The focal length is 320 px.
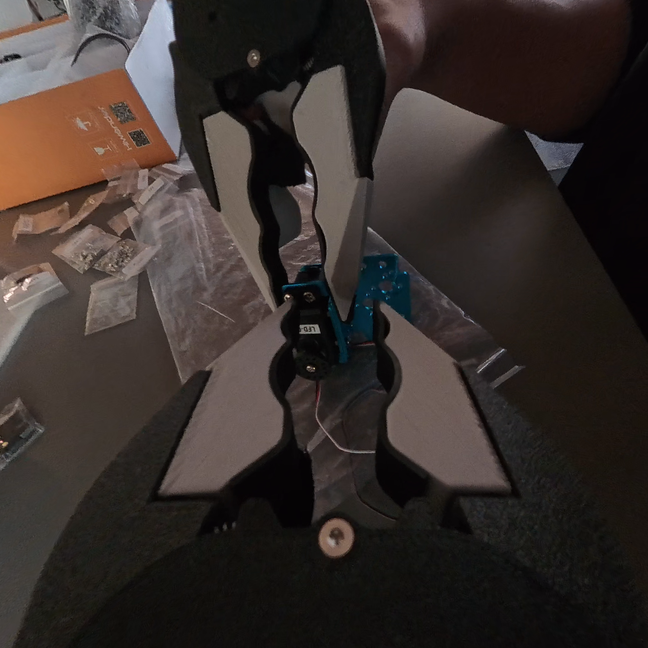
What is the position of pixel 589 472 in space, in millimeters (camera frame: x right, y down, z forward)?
(126, 70, 139)

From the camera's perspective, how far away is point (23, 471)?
0.653 ft

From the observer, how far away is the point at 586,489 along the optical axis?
5.9 centimetres

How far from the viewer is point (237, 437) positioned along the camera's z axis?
7.3cm

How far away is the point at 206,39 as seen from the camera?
0.137 meters

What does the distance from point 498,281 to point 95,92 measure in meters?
0.395

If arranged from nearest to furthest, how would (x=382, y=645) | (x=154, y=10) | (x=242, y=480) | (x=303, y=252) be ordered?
(x=382, y=645), (x=242, y=480), (x=303, y=252), (x=154, y=10)

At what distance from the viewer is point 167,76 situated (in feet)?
1.358

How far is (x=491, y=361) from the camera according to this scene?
0.177m

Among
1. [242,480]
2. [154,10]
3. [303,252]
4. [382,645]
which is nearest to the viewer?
[382,645]

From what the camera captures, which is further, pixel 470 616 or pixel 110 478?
pixel 110 478

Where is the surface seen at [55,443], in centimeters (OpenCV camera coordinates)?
(-16.7, 7.6, 20.5)

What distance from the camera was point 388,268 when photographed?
0.541ft

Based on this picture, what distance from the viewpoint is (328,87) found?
126 mm

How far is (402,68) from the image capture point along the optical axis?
16.8cm

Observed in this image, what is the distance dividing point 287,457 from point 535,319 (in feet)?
0.601

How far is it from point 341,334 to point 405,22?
0.168 m

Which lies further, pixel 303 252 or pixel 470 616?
pixel 303 252

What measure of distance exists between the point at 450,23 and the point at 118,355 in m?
0.315

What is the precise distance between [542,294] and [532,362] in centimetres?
5.0

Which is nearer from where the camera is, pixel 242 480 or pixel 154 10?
pixel 242 480

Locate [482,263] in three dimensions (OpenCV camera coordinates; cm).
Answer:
(11.3, -4.2, 21.7)

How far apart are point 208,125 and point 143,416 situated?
17.0 centimetres
